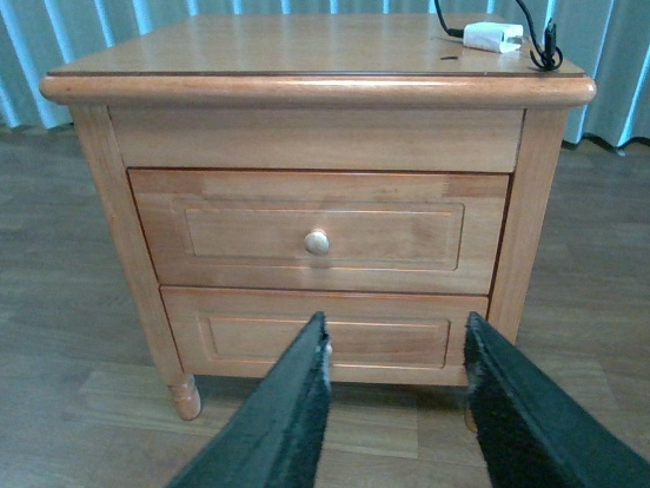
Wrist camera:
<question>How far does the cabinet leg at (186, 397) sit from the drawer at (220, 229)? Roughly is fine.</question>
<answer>roughly 30 cm</answer>
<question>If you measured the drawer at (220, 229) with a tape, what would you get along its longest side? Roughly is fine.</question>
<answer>roughly 37 cm</answer>
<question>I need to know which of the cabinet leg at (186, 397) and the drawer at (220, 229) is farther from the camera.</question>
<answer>the cabinet leg</answer>
